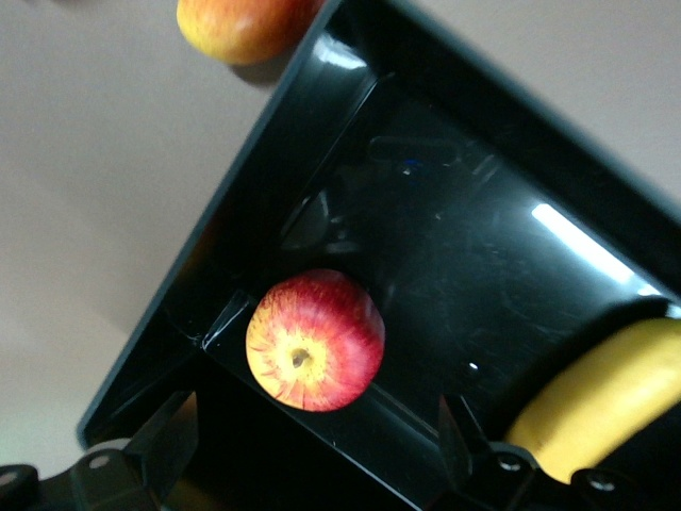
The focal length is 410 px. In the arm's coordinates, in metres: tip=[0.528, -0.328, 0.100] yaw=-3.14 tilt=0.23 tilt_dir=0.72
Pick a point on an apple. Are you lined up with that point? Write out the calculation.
Apple: at (315, 339)
Where the gripper would land: (335, 370)
Error right in the image ~ -0.010 m
Error up in the image ~ 0.016 m
Image right, in the arm's axes = (cos(yaw), sin(yaw)) = (cos(-3.14), sin(-3.14)) = (-1.000, -0.002)
Image up, in the arm's axes = (-sin(yaw), cos(yaw)) = (0.002, -1.000)
Move = error right * image right + error up * image up = -0.010 * (-1.000, -0.002) + 0.016 * (0.002, -1.000) = (0.010, -0.016) m
Target = tip + move = (0.528, -0.328) + (0.010, -0.016) = (0.538, -0.344) m
Length of the move = sqrt(0.010**2 + (-0.016)**2) = 0.019 m
Lined up (within 0.02 m)? 0.019 < 0.02, so yes
